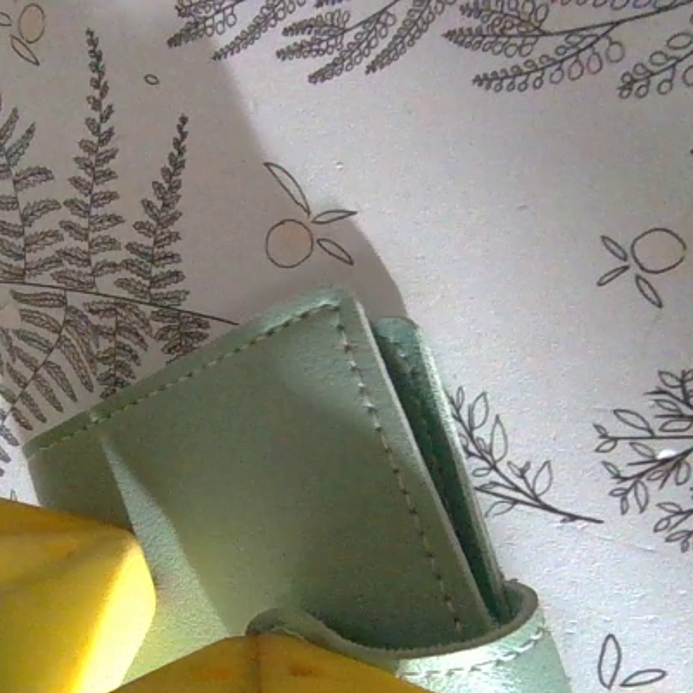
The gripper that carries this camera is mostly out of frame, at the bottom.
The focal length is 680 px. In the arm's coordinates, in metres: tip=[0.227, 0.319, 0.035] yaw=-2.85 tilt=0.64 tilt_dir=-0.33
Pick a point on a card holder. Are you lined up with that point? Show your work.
Card holder: at (265, 484)
Spot straight below the gripper: (331, 615)
Gap right in the image: about -0.002 m
Gap up in the image: about 0.025 m
Image right, in the arm's axes = (cos(yaw), sin(yaw)) = (cos(-2.85), sin(-2.85)) = (-0.958, -0.287)
Image up, in the arm's axes = (-sin(yaw), cos(yaw)) = (0.287, -0.958)
Move = gap right * image right + gap up * image up = -0.002 * (-0.958, -0.287) + 0.025 * (0.287, -0.958) = (0.009, -0.023) m
New position = tip + move = (0.227, 0.319) + (0.009, -0.023) = (0.236, 0.296) m
Distance to move = sqrt(0.009^2 + (-0.023)^2) = 0.025 m
Lined up (within 0.02 m)? 0.025 >= 0.02, so no
